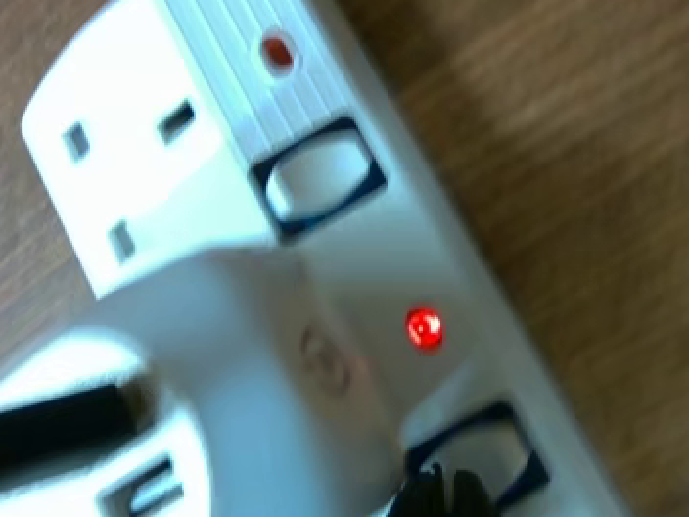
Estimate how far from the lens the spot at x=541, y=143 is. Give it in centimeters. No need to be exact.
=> 11
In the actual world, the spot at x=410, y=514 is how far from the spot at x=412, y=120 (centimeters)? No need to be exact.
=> 8
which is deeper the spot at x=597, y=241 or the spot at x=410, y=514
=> spot at x=597, y=241
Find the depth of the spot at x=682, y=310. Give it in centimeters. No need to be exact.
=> 10
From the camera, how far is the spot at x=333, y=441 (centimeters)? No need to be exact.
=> 8
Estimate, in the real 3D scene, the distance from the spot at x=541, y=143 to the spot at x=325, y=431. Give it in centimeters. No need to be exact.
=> 7
